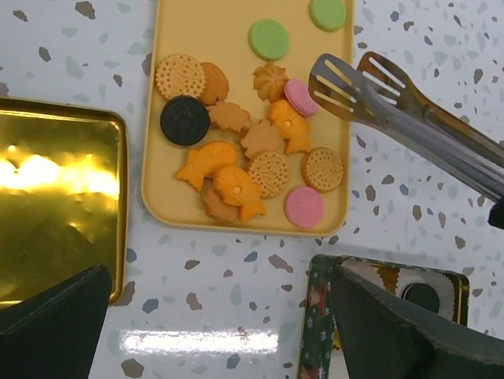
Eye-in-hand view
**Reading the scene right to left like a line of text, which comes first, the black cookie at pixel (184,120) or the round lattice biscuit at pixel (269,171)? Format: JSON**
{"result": "the round lattice biscuit"}

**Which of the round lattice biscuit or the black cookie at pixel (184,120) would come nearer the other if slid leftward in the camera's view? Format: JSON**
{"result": "the round lattice biscuit"}

